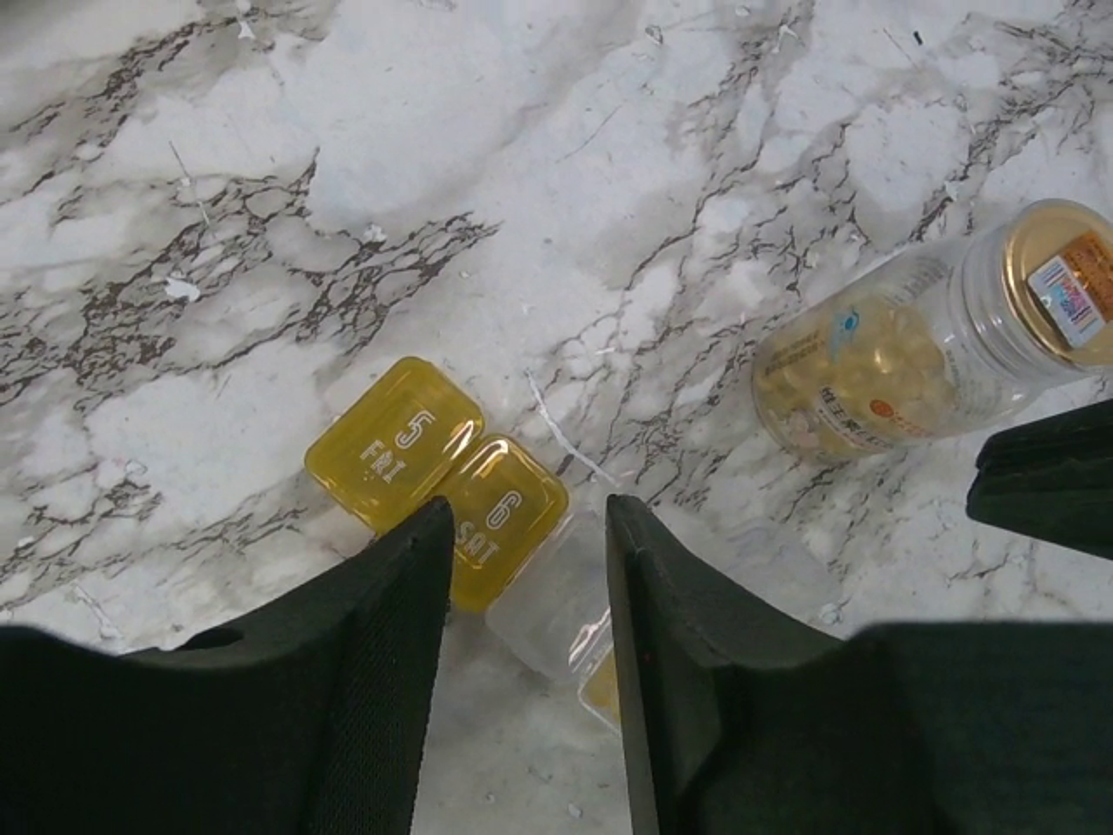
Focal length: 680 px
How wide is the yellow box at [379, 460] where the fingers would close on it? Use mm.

28 millimetres.

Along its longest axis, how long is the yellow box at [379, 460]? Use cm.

4 centimetres.

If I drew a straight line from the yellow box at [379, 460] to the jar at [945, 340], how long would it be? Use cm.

14 centimetres.

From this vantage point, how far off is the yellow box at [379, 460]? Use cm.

17 centimetres.

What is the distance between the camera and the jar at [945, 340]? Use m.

0.16 metres.

